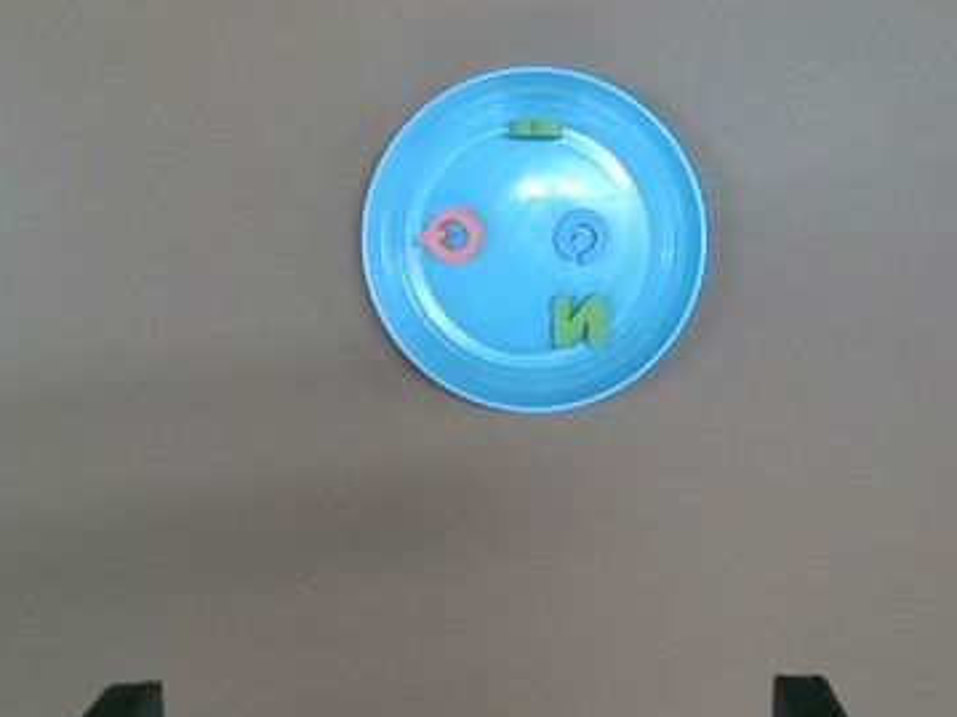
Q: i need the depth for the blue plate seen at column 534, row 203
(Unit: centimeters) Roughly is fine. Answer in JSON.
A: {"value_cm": 61}
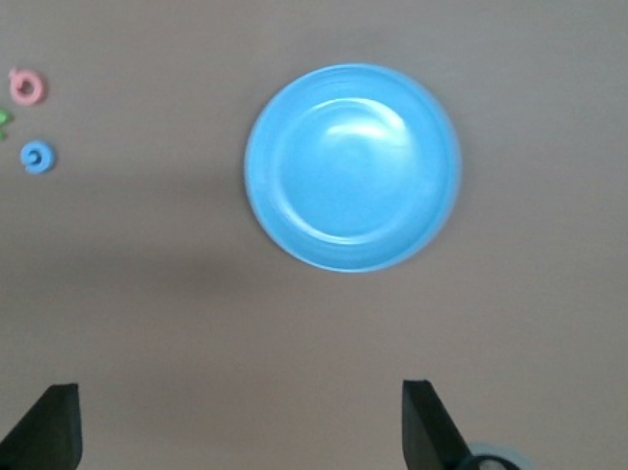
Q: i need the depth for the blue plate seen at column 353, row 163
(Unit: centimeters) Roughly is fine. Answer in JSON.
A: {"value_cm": 53}
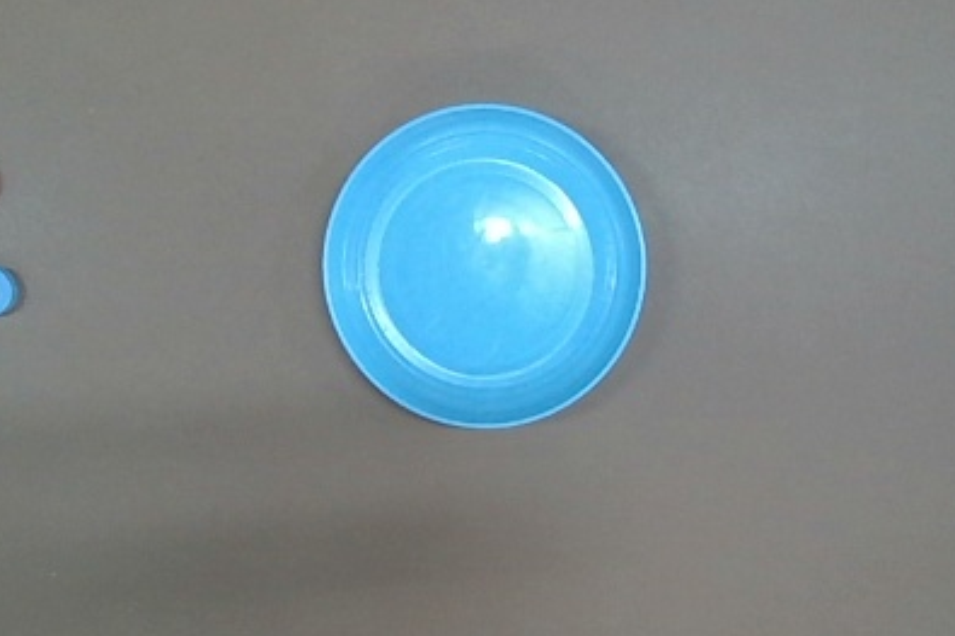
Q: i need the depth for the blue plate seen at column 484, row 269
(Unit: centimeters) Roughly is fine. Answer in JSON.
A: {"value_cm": 59}
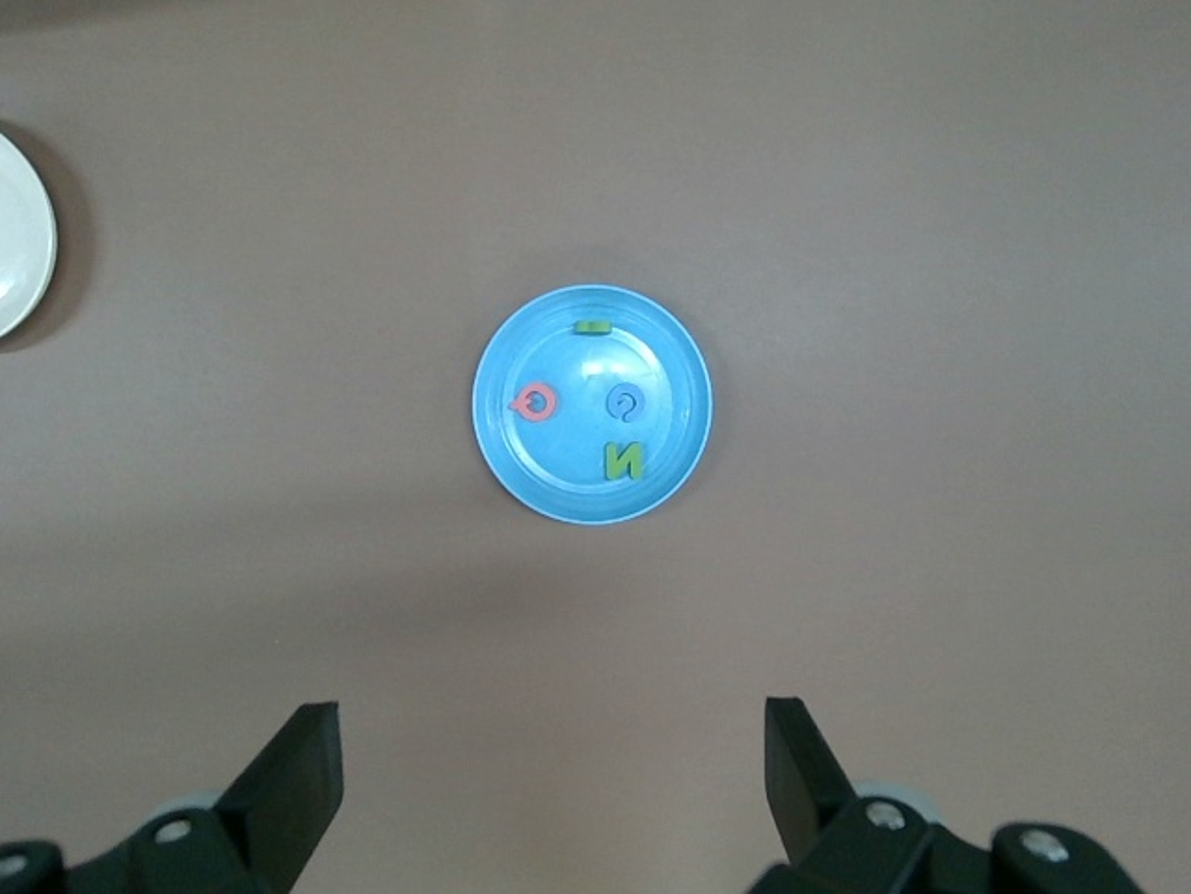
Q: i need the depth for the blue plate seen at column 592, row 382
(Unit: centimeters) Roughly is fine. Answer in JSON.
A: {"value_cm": 61}
